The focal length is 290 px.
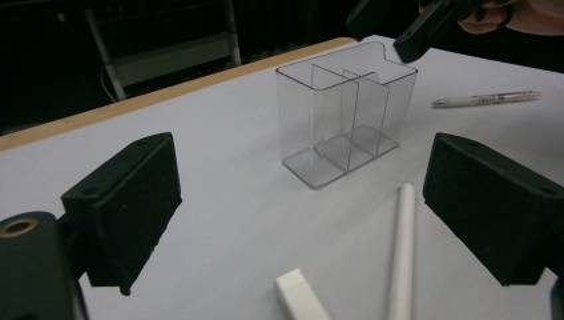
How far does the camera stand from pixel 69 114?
1.689 m

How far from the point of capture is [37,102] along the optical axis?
5.319ft

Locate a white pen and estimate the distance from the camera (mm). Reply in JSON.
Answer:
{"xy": [486, 99], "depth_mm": 391}

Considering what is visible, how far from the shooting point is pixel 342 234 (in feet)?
0.772

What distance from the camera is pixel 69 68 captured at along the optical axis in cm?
153.6

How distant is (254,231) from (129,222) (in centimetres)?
18.0

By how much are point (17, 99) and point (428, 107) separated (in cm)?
207.7

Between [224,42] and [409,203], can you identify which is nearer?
[409,203]

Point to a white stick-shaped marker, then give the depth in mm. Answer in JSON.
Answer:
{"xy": [402, 252], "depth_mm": 207}

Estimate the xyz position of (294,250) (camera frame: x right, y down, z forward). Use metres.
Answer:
(0.010, 0.070, 0.225)

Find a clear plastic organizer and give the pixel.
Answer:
(346,119)

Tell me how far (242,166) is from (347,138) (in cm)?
11.7

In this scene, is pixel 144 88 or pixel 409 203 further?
pixel 144 88

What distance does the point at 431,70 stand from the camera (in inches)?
19.83

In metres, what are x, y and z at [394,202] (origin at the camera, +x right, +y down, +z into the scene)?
(0.101, 0.038, 0.260)

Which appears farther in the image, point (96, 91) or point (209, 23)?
point (209, 23)

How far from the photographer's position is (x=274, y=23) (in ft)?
8.748

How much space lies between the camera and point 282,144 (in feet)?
0.965

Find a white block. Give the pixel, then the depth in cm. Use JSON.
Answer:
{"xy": [302, 296], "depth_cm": 17.6}

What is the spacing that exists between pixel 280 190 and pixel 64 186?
0.227 m

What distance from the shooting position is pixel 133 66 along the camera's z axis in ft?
5.353
